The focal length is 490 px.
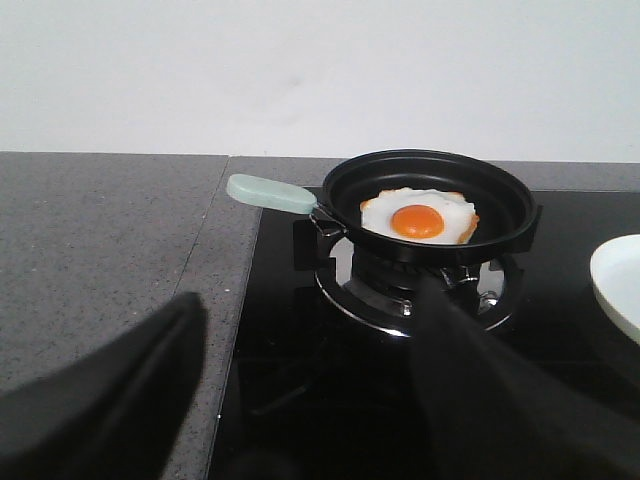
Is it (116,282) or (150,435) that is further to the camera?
(116,282)

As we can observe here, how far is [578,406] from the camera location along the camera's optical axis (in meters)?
0.07

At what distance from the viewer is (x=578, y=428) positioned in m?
0.07

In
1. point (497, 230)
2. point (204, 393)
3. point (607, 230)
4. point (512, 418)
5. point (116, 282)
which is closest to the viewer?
point (512, 418)

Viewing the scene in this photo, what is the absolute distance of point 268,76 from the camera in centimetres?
63.3

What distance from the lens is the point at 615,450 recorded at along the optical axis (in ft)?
0.21

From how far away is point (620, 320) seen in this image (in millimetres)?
365

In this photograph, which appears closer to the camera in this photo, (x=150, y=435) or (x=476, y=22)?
(x=150, y=435)

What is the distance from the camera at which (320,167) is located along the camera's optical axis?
0.66 m

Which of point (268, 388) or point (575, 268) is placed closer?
point (268, 388)

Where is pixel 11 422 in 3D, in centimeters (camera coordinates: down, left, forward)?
(2.7, 4.1, 6.5)

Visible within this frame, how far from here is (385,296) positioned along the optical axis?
397mm

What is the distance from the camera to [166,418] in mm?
92

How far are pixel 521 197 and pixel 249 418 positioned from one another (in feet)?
0.88

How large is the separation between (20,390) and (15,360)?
0.34 m

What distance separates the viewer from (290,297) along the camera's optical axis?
0.41m

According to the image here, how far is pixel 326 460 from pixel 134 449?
8.97 inches

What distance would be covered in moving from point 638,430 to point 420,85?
0.61 m

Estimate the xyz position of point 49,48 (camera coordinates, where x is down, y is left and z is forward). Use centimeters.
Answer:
(-21.0, 33.7, 61.5)

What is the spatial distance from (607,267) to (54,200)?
22.36 inches

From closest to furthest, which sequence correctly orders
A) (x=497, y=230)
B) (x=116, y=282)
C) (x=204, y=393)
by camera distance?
(x=204, y=393)
(x=497, y=230)
(x=116, y=282)

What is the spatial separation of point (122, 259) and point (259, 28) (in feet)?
1.07

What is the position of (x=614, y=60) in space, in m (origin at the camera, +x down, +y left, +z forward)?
(-0.197, -0.368, 0.620)
